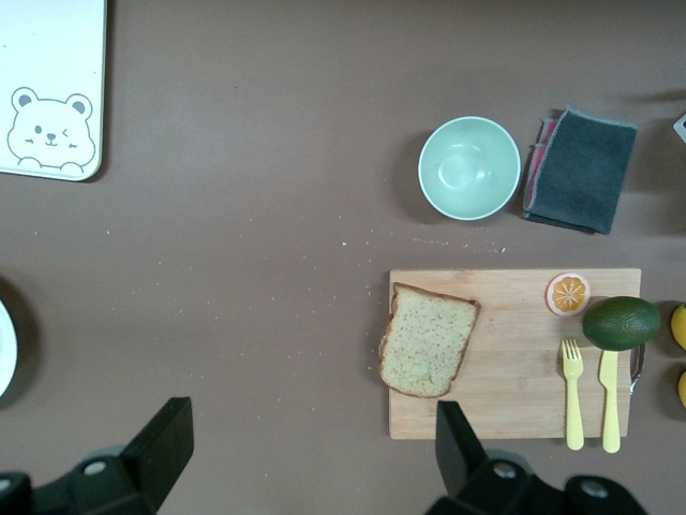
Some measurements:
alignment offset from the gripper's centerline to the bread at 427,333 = 119 millimeters to the right, 77 millimeters down
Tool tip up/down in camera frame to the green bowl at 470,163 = Up
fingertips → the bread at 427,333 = 388 millimeters
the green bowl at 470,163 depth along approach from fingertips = 372 millimeters
